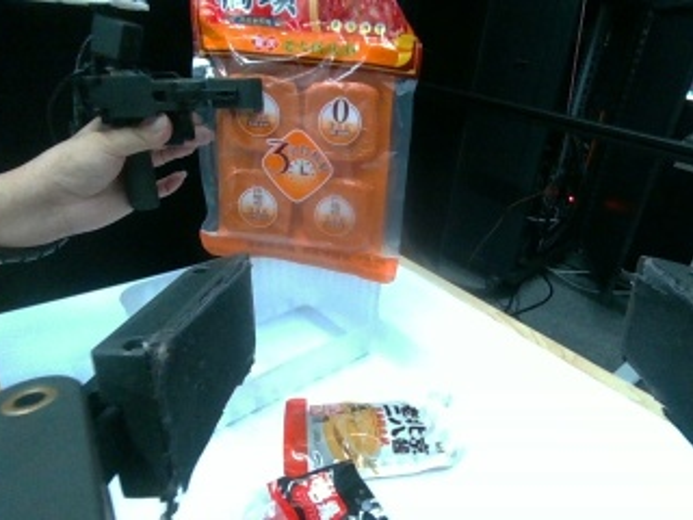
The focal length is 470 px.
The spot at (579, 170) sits 198.8 cm from the camera.
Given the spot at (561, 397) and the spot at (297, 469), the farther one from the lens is the spot at (561, 397).
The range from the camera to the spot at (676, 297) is 7.6 cm.
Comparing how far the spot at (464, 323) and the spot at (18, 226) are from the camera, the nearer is the spot at (18, 226).
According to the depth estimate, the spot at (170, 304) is 7.8 cm from the camera.
